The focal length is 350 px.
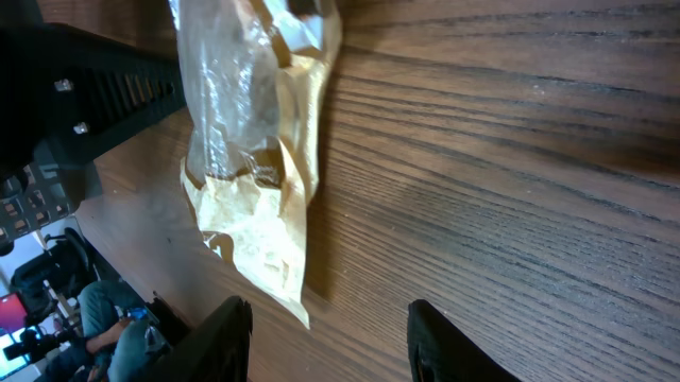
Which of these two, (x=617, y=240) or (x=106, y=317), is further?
(x=106, y=317)

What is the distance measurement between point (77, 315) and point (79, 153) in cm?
248.9

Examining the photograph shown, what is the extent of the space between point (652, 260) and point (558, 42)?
0.07 meters

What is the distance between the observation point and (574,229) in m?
0.11

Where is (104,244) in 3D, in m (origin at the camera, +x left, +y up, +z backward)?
(0.433, -0.103, -0.637)

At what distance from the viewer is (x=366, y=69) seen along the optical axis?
0.14 m

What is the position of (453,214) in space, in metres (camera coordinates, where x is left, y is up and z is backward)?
(-0.047, -0.010, -0.139)

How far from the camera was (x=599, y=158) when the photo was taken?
0.10m

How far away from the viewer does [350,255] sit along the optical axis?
0.621 feet

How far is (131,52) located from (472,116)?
0.17m

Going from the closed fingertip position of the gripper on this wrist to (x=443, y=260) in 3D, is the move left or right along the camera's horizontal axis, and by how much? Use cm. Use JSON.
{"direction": "right", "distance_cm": 4.7}

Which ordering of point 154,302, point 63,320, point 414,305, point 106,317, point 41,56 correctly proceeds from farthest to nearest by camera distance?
point 63,320 > point 106,317 > point 154,302 > point 41,56 > point 414,305

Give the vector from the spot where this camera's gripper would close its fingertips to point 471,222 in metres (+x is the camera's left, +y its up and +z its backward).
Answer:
(-0.053, 0.022, -0.040)

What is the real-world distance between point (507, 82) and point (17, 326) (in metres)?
3.00

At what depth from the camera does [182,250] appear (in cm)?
36.5

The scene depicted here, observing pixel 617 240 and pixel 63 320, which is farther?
pixel 63 320

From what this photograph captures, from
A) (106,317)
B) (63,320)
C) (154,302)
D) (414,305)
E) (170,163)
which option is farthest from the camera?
(63,320)

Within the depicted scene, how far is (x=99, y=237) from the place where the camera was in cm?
64.6

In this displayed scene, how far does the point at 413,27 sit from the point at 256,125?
3.03 inches

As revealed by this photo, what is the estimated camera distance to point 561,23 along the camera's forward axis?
96mm

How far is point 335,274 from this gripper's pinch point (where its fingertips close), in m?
0.11

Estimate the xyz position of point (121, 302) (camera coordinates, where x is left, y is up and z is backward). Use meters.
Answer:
(1.196, -0.631, -1.898)

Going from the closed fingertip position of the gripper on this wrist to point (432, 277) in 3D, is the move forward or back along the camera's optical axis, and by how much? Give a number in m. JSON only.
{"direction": "forward", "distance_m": 0.063}

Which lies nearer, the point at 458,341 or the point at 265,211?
the point at 458,341

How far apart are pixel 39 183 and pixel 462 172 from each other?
1.702 ft

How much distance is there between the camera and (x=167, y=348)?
1.535 feet

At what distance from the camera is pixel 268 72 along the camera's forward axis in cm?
14.2
